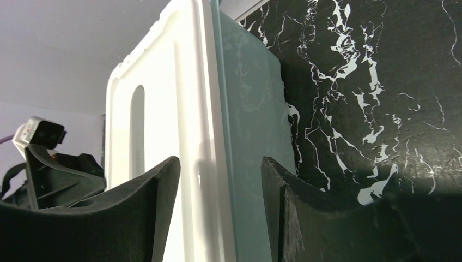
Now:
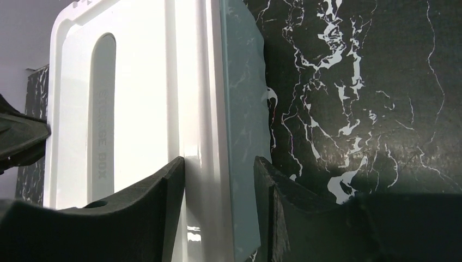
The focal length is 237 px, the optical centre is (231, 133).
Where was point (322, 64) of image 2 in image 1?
[338, 75]
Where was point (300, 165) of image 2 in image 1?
[327, 178]
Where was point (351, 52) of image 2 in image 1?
[366, 58]
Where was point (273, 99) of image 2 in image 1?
[295, 115]
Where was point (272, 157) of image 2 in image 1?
[300, 172]
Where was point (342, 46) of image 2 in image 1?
[356, 53]
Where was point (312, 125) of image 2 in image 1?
[335, 136]
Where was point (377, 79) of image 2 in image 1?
[397, 82]
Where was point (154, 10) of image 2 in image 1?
[169, 57]
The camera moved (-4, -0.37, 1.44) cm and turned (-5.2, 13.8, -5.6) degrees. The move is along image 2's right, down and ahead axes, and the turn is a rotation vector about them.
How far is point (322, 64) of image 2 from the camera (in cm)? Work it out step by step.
Same point in image 1: (338, 75)
Lens distortion: small
Corrected for the turn = (338, 75) rotated by (5.2, -13.8, 5.6) degrees = (282, 65)
Shift in x = 282 - 322 = -40 px
Pixels from centre = 282 - 231 = 51 px
Depth = (focal length * move right - pixels from centre * move ahead) / shift = (237 * (-4) - 51 * 1.44) / (-40) = (-948 - 73.44) / (-40) = -1021.44 / (-40) = 25.5 cm
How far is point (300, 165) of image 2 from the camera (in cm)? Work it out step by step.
Same point in image 1: (327, 178)
Lens distortion: small
Corrected for the turn = (327, 178) rotated by (5.2, -13.8, 5.6) degrees = (261, 160)
Shift in x = 261 - 300 = -39 px
Pixels from centre = 261 - 231 = 30 px
Depth = (focal length * move right - pixels from centre * move ahead) / shift = (237 * (-4) - 30 * 1.44) / (-39) = (-948 - 43.2) / (-39) = -991.2 / (-39) = 25.4 cm
